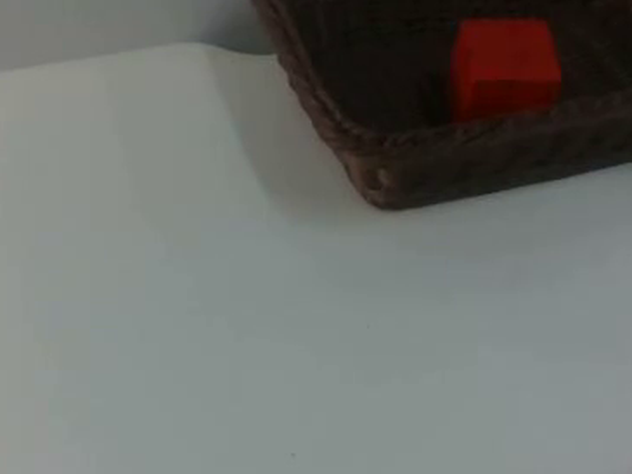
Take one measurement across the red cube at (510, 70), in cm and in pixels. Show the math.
Actual span ~ 5.9 cm
Opposite edges: (451, 70), (560, 70)
Apparent span = 560 - 451 = 109 px
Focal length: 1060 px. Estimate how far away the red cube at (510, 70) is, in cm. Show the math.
Depth = focal length * actual span / apparent span = 1060 * 5.9 / 109 = 57.4 cm
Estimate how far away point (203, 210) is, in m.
0.61
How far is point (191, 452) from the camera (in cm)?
51.0
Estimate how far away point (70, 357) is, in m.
0.55
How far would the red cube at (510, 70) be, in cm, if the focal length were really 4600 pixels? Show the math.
Depth = focal length * actual span / apparent span = 4600 * 5.9 / 109 = 249.0 cm
